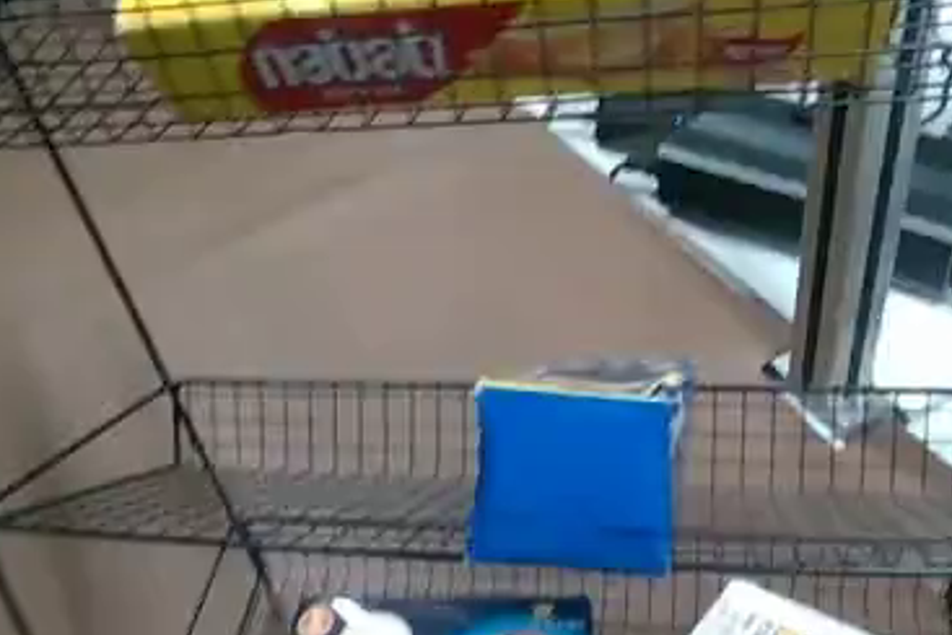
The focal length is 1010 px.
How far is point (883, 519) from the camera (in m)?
0.586
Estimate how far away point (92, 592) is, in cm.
63.8
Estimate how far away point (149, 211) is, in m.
0.951
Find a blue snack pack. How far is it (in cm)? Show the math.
Location: (574, 493)
Opposite edges: (481, 454), (672, 468)
Apparent size = √((672 − 481)² + (468 − 454)²) = 192 px
Physical size ≈ 5.4 cm
Distance from the camera = focal length × physical size / apparent size = 1010 × 5.4 / 192 = 28.4 cm
